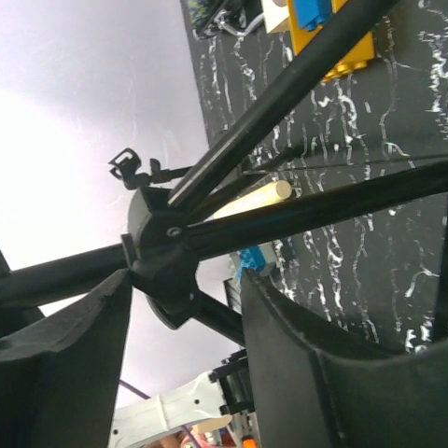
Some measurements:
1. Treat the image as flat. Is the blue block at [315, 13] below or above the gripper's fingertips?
Above.
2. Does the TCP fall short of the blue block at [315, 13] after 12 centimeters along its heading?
Yes
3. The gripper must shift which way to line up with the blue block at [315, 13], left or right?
Right.
